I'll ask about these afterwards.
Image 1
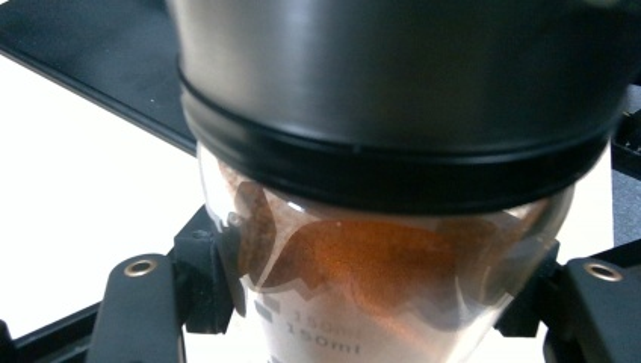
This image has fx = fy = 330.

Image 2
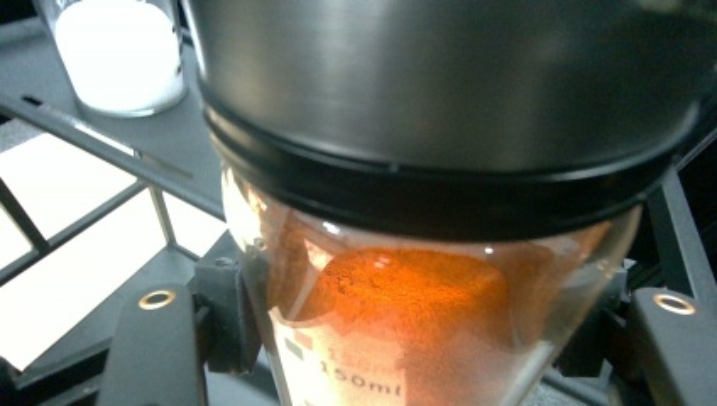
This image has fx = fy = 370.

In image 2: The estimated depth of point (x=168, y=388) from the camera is 5.1 cm.
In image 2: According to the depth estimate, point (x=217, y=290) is 7.4 cm from the camera.
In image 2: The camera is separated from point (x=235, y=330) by 7.5 cm.
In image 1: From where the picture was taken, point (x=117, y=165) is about 26.7 cm away.
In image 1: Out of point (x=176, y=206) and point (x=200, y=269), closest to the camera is point (x=200, y=269).
